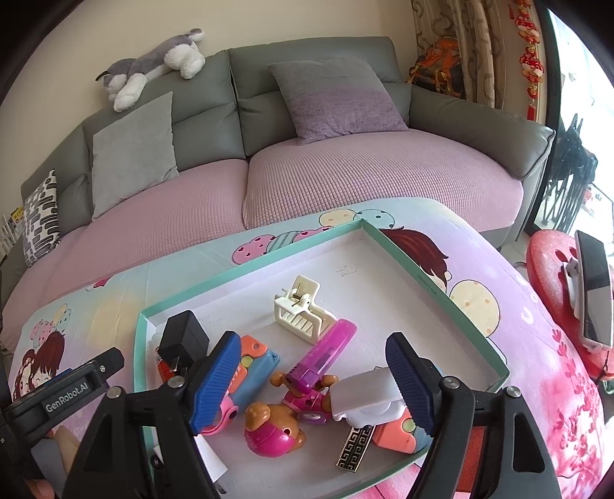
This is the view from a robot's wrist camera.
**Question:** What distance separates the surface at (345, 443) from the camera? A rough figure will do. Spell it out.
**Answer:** twelve centimetres

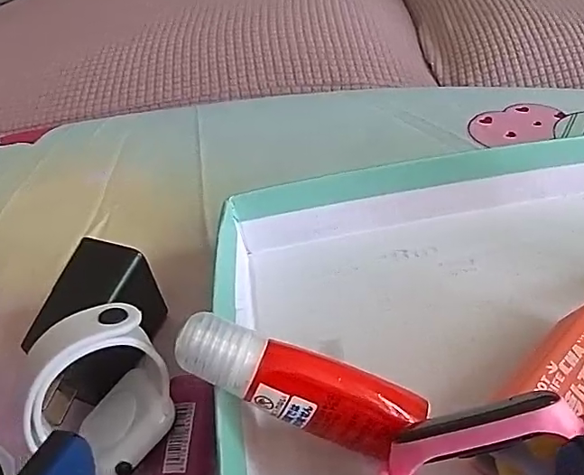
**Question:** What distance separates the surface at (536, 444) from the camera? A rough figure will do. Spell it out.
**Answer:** thirteen centimetres

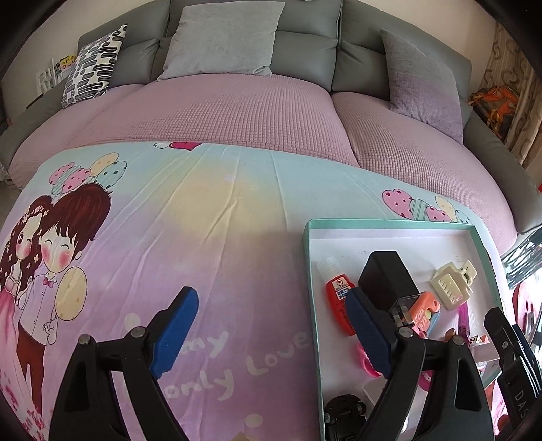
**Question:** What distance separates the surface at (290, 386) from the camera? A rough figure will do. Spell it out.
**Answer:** thirteen centimetres

